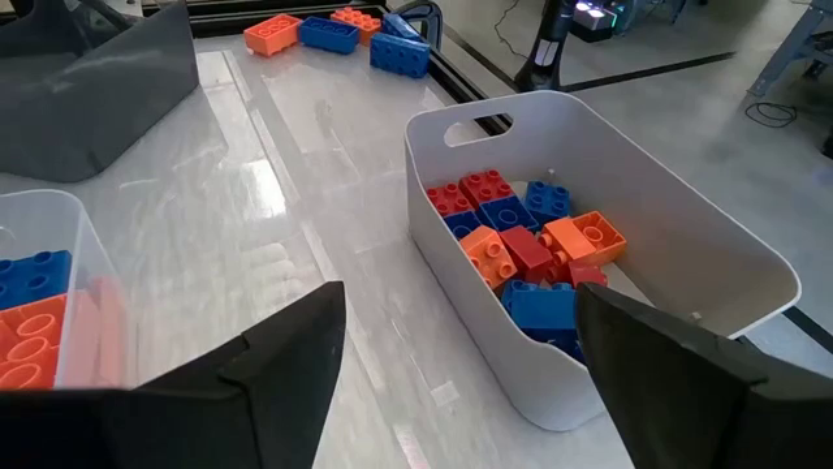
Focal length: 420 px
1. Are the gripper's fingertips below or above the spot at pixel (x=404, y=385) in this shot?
above
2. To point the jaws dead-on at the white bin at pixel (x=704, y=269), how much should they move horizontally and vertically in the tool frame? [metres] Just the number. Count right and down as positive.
+0.157, +0.049
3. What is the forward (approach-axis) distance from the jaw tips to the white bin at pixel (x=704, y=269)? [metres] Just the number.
0.124
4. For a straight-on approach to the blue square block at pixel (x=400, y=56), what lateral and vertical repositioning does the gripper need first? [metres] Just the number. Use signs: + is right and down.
-0.028, -0.074
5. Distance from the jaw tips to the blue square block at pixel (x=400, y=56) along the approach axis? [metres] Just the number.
0.400
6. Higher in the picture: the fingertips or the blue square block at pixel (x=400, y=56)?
the blue square block at pixel (x=400, y=56)
